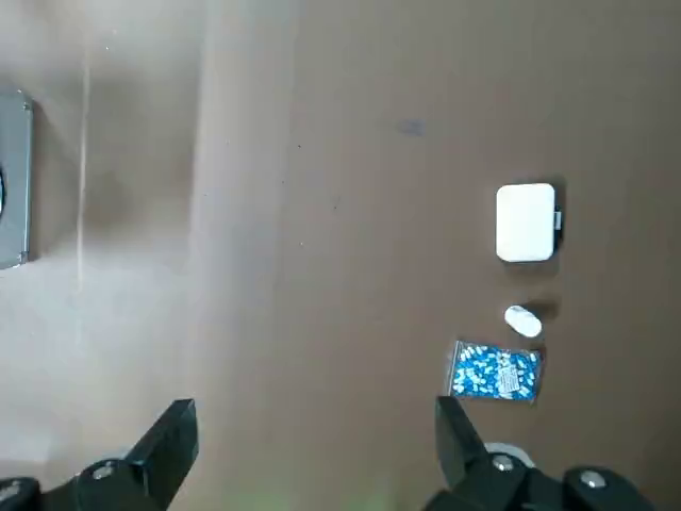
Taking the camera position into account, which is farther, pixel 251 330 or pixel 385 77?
pixel 251 330

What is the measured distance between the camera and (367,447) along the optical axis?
2.179 feet

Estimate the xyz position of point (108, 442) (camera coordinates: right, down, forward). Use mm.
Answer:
(-382, 302, 667)

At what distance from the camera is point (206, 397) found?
2.141 feet

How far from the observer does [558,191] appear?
0.598 meters

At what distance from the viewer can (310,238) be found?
2.006 feet

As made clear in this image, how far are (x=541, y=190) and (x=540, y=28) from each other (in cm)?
22.3

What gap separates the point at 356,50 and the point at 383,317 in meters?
0.386

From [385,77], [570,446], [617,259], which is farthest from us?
[570,446]

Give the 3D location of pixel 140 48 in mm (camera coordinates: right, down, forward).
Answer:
(-280, -291, 569)

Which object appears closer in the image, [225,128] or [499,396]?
[225,128]

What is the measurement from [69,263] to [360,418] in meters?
0.508

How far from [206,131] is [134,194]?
14.2 cm

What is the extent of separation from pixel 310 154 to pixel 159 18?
10.89 inches

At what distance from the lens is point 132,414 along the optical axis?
25.93 inches

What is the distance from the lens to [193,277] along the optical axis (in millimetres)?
621

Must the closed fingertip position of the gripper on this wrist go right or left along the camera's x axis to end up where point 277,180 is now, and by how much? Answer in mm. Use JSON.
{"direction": "left", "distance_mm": 85}

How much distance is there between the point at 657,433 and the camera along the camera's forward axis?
2.162ft

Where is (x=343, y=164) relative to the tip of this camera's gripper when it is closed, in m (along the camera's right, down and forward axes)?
(0.010, -0.188, 0.438)

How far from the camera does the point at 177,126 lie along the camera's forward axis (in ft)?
1.919

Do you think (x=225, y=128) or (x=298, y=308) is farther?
(x=298, y=308)

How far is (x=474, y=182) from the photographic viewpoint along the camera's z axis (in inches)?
23.51

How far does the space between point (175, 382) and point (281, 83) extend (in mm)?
483

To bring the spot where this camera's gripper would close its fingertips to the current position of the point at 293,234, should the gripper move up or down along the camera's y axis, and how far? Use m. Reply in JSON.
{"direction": "up", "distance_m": 0.088}

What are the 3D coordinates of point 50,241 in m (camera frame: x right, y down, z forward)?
(-0.437, -0.024, 0.613)

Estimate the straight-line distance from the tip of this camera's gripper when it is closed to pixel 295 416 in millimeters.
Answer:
544

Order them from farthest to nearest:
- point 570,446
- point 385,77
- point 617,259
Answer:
point 570,446 → point 617,259 → point 385,77
